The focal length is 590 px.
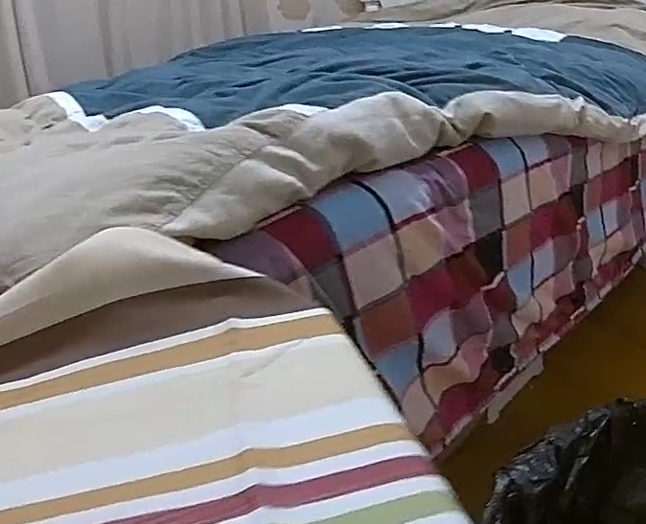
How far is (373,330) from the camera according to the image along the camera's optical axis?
564 millimetres

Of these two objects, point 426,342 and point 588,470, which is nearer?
point 588,470

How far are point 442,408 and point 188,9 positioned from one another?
2038 mm

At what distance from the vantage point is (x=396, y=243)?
1.844ft

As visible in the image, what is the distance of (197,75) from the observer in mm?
1135

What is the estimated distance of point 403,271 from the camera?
0.577 metres

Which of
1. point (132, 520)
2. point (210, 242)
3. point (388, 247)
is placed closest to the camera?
point (132, 520)

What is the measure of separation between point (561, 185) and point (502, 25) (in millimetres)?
1077

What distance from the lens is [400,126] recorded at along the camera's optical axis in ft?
1.870

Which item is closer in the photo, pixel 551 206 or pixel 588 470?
pixel 588 470

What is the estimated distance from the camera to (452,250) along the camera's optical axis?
0.630m

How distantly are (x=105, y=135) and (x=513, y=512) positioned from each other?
53.8cm

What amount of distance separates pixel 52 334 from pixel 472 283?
0.485 meters

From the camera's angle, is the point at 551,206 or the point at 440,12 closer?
the point at 551,206

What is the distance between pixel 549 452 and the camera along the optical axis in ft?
0.941

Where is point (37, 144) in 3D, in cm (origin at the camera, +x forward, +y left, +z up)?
(65.9, 34.9, 16.1)

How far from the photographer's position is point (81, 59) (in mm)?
1911

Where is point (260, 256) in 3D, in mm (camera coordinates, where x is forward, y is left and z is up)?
(467, 50, 5)

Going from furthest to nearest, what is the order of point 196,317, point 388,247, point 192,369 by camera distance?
point 388,247 → point 196,317 → point 192,369

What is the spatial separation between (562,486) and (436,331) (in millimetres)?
353

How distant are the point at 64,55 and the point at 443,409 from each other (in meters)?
1.835

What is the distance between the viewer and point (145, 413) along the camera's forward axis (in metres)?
0.258

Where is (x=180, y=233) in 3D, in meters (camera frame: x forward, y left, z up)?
(0.422, 0.103, 0.024)
